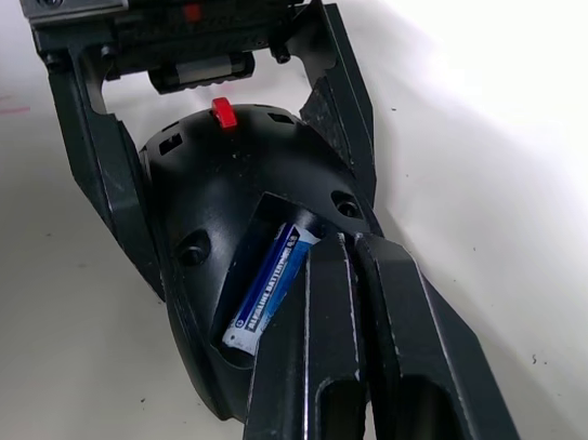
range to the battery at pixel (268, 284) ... 99 millimeters
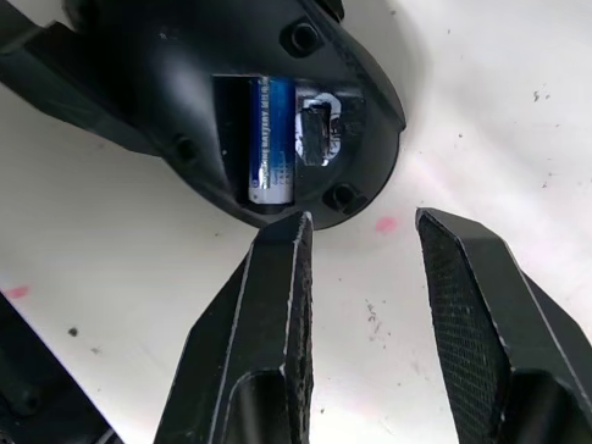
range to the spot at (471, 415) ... 71 millimeters
